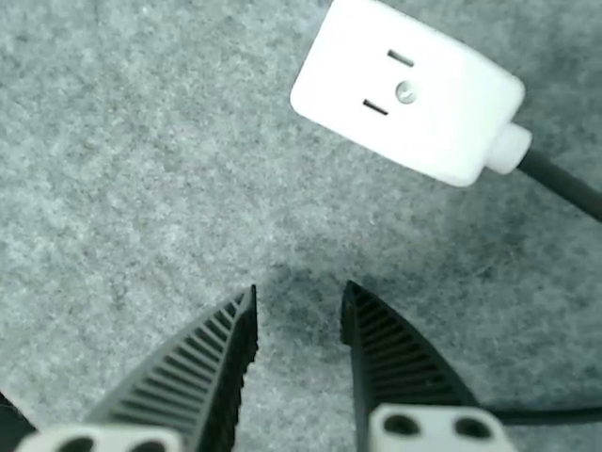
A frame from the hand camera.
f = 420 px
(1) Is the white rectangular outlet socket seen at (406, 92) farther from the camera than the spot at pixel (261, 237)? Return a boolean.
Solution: false
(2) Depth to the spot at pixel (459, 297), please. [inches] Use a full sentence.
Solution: Looking through the camera, the spot at pixel (459, 297) is about 4.8 inches away.
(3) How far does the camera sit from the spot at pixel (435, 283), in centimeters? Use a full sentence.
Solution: The distance between the lens and the spot at pixel (435, 283) is 12.2 centimeters.
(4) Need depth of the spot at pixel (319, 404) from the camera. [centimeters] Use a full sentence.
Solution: The spot at pixel (319, 404) has a depth from the camera of 13.1 centimeters.
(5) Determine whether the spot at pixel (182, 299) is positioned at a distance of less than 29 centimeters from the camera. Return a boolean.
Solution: true
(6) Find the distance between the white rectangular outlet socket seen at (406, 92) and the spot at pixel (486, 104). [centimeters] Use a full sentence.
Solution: The spot at pixel (486, 104) lies at a distance from the white rectangular outlet socket seen at (406, 92) of about 1.8 centimeters.
